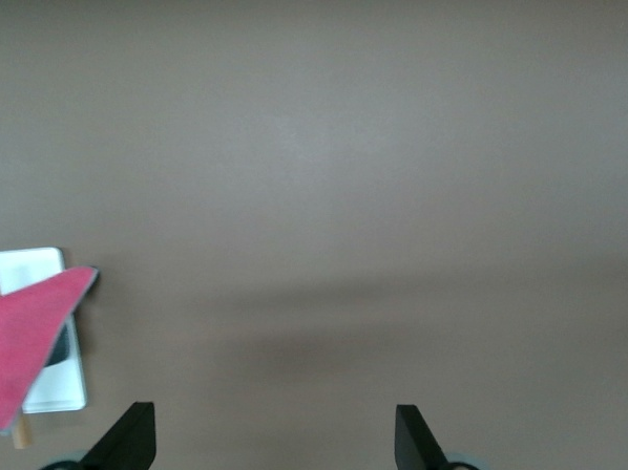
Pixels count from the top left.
Which way, and how far, should the hand shift sideways to be centered on the pink towel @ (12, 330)?
A) left: 328 millimetres
B) right: 328 millimetres

A) left: 328 millimetres

how far ahead of the gripper tips is the pink towel along its axis
A) 299 millimetres
B) 211 millimetres

A) 299 millimetres

